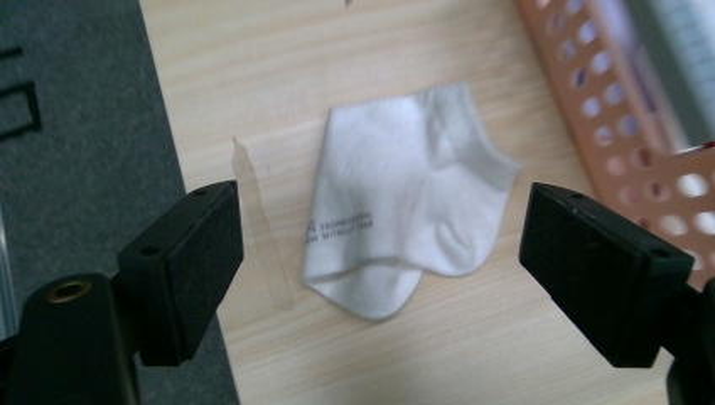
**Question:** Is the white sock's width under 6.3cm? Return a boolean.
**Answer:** False

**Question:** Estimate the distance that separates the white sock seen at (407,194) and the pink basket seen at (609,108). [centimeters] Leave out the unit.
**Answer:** 9.8

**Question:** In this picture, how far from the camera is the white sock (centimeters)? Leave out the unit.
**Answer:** 18.9

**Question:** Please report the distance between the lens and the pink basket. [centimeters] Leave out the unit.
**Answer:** 16.2

